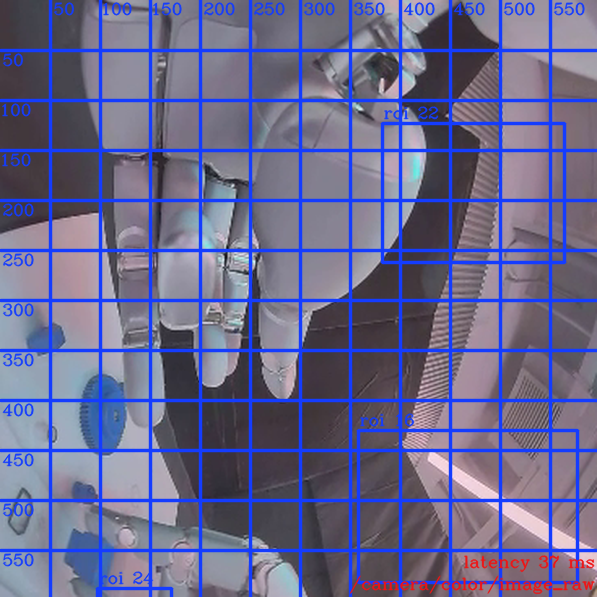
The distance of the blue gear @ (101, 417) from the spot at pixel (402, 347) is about 119.7 centimetres.
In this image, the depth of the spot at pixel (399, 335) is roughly 104.5 centimetres.
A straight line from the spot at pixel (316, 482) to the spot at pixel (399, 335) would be 81.1 centimetres long.
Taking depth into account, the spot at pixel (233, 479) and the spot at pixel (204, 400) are 45.2 centimetres apart.
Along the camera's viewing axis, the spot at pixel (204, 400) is 75.6 centimetres out.
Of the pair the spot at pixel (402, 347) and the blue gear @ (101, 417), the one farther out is the spot at pixel (402, 347).
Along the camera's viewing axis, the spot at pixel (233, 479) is 93.3 centimetres out.
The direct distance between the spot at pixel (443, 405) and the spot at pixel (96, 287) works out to 208.5 centimetres.
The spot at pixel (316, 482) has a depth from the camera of 111.5 centimetres.
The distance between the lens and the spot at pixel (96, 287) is 15.6 centimetres.
